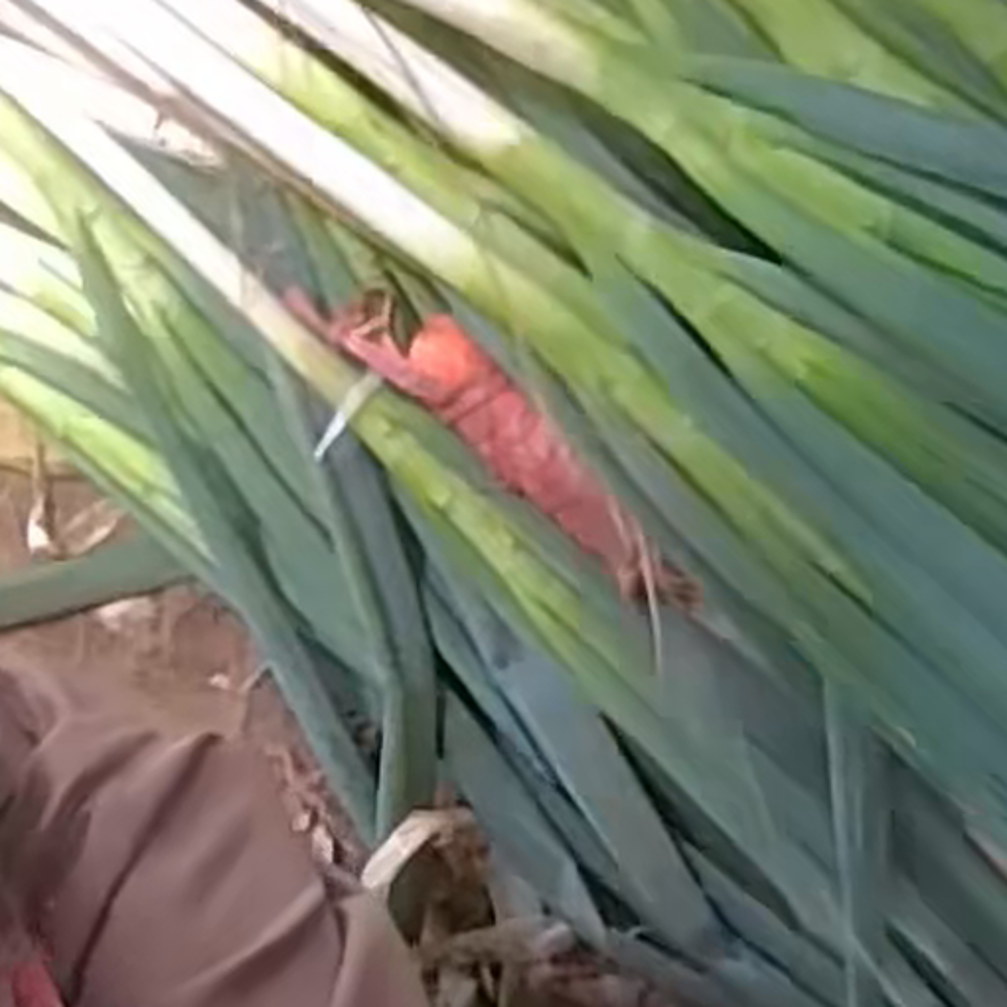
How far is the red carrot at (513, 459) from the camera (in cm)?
66.5
